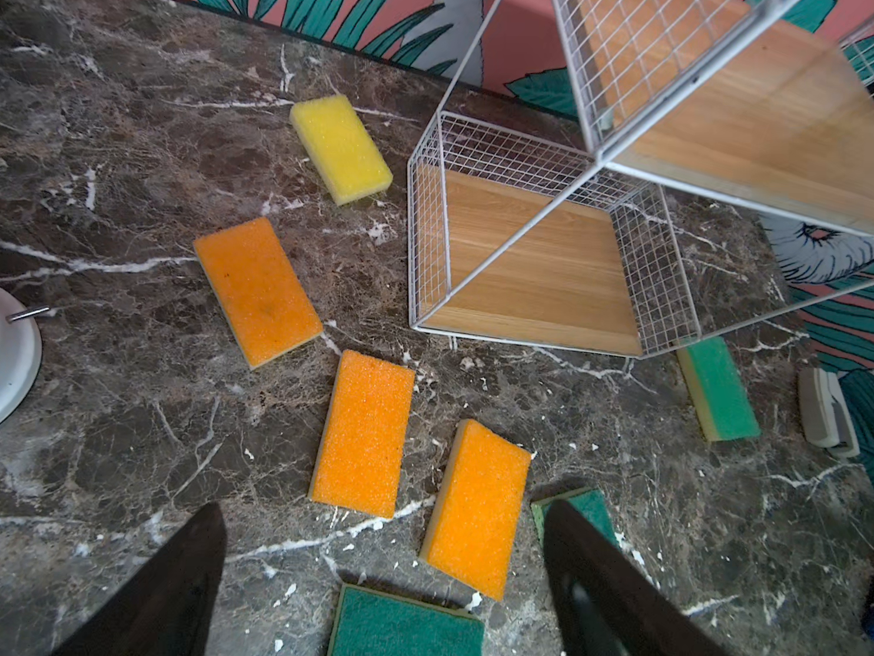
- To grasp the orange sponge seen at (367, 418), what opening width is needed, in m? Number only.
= 0.068
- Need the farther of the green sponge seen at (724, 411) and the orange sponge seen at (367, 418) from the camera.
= green sponge
